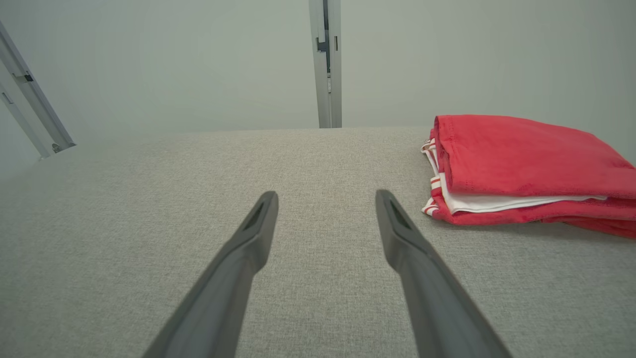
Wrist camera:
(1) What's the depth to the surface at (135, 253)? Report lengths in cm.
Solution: 24.2cm
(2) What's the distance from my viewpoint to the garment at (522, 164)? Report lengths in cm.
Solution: 23.4cm
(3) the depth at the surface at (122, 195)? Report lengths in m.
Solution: 0.323m
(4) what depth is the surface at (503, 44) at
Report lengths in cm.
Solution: 61.8cm
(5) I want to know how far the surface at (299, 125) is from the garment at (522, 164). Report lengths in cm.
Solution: 65.4cm
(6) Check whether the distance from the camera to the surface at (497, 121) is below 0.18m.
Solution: no
